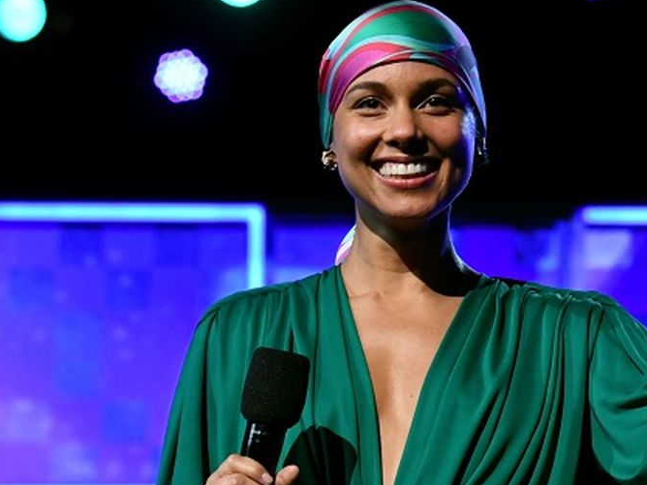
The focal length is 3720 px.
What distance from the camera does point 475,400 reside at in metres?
4.30

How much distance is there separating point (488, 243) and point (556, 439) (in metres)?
4.38

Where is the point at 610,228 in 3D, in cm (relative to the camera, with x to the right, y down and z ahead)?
(68, -3, 877)

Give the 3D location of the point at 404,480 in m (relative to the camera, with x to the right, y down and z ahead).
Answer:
(0.09, 0.27, 4.17)

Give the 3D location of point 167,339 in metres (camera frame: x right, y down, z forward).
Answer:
(-0.37, 0.23, 8.70)

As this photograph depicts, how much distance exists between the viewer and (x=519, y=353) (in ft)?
14.5

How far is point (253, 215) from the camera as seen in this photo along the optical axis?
8.70 m

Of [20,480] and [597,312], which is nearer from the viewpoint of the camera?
[597,312]

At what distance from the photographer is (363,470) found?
420 cm

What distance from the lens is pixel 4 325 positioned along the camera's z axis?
340 inches

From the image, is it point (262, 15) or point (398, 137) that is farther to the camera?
point (262, 15)

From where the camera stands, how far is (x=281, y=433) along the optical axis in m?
3.89

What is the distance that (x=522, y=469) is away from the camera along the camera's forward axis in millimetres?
4188

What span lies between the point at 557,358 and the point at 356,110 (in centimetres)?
40

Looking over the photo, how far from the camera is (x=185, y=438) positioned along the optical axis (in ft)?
14.5

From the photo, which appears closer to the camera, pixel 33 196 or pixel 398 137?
pixel 398 137

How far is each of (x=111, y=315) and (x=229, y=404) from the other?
4310 millimetres

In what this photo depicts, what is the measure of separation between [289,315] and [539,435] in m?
0.45

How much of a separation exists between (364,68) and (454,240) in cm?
405

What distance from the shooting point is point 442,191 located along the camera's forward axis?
4472mm

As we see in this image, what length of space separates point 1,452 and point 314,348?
13.4 feet
